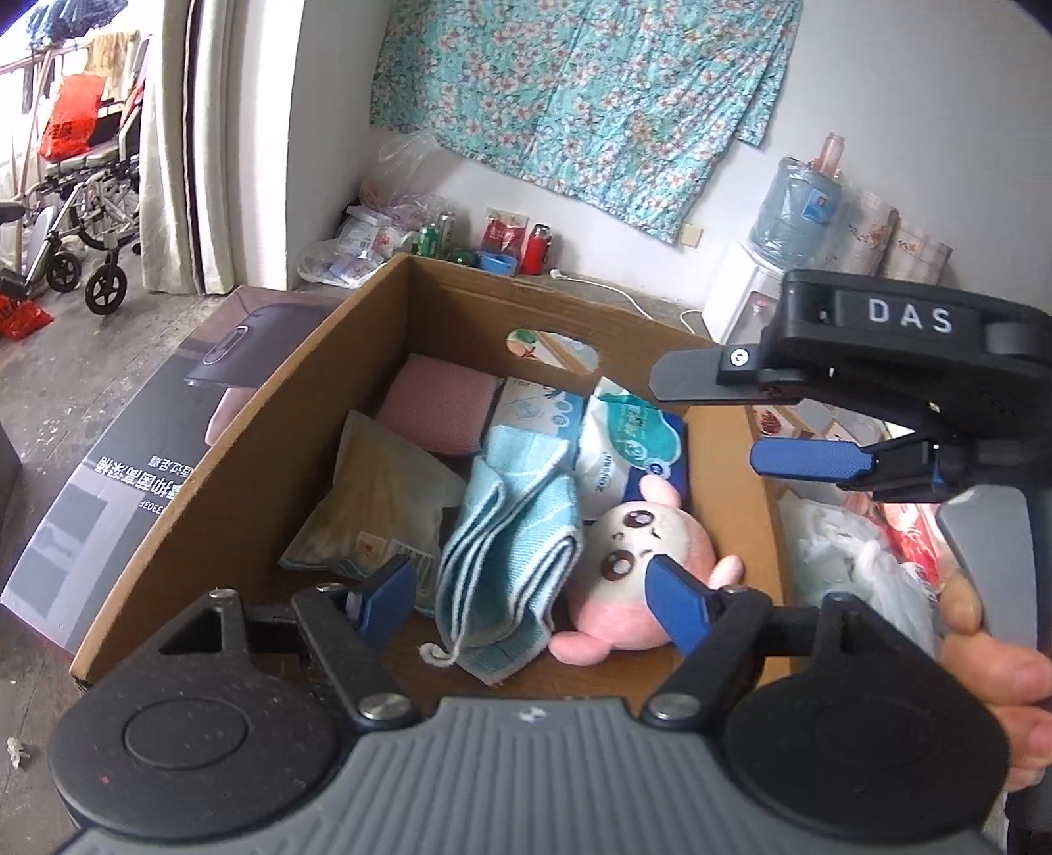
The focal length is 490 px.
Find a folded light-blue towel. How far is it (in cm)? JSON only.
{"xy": [507, 546], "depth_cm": 27.1}
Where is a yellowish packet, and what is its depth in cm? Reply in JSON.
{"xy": [375, 500], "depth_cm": 29.4}
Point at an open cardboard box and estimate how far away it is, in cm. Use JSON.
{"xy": [217, 461], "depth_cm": 19.4}
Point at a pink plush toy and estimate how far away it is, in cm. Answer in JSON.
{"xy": [632, 573], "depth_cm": 26.0}
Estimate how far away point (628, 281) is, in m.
1.846
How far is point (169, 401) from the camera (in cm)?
41.5
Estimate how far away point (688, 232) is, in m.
1.656
